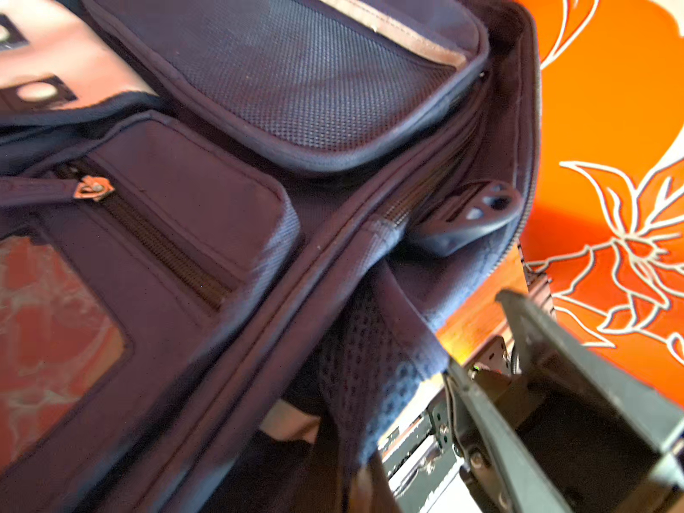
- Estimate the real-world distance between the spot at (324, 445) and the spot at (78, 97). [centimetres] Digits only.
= 16.9
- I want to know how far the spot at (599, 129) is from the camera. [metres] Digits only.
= 0.469
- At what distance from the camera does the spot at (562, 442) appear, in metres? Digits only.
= 0.148
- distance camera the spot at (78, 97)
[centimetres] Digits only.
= 12.8
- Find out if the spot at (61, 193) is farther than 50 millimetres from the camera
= yes
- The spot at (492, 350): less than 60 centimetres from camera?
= yes
